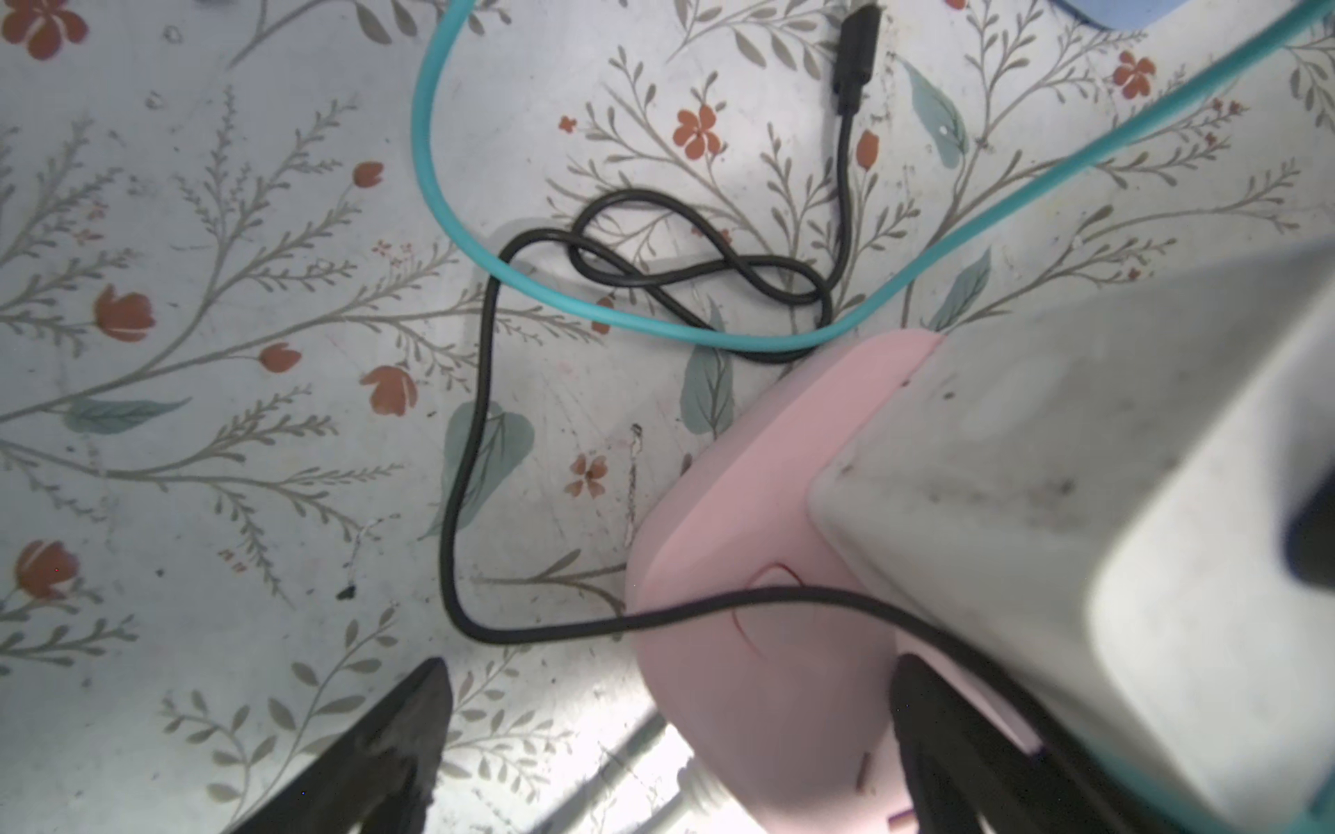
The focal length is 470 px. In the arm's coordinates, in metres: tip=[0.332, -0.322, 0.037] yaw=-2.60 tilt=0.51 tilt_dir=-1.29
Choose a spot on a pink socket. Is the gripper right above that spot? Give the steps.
Pink socket: pixel (758, 614)
Where the gripper would land: (664, 687)
Error right in the image ≈ 0.018 m
Error up in the image ≈ 0.014 m
Image right, in the arm's axes = (cos(yaw), sin(yaw)) = (cos(-2.60), sin(-2.60)) = (-0.857, -0.516)
Image up, in the arm's axes = (-sin(yaw), cos(yaw)) = (0.516, -0.857)
Move = error right * image right + error up * image up = 0.018 * (-0.857, -0.516) + 0.014 * (0.516, -0.857) = (-0.008, -0.021) m
New position = tip + move = (0.332, -0.322) + (-0.008, -0.021) = (0.324, -0.343) m
Length of the move = sqrt((-0.008)^2 + (-0.021)^2) = 0.022 m
Lined up (within 0.02 m)? 0.022 >= 0.02, so no
